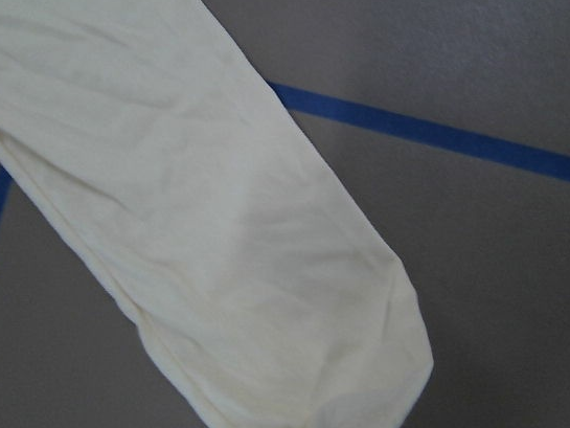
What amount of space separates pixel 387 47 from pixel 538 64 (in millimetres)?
64

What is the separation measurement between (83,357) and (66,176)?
9.0cm

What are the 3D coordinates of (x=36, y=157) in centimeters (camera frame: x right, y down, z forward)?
(-12.7, -2.9, 24.8)

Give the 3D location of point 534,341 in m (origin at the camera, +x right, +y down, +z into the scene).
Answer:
(0.104, 0.053, 0.200)

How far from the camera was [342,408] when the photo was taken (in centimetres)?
20.0

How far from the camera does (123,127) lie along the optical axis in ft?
0.783

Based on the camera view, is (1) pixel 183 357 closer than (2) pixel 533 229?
No

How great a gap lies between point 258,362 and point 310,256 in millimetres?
53

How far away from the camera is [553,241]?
20.1 centimetres

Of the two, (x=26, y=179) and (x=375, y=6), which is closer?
(x=375, y=6)

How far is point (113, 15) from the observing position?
244 mm

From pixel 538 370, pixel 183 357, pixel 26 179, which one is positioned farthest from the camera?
pixel 26 179

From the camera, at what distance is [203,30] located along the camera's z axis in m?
0.234

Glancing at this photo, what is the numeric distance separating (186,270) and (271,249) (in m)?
0.042

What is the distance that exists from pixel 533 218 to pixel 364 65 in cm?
9.9

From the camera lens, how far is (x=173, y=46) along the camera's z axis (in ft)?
0.775

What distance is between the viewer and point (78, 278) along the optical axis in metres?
0.240

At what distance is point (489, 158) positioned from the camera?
207 mm

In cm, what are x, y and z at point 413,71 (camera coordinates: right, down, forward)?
(5.7, -6.3, 21.5)

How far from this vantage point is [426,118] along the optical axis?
0.212 m

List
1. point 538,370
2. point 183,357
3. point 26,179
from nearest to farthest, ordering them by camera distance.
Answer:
point 538,370 < point 183,357 < point 26,179

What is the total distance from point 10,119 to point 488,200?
236mm

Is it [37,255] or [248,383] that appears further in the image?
[37,255]
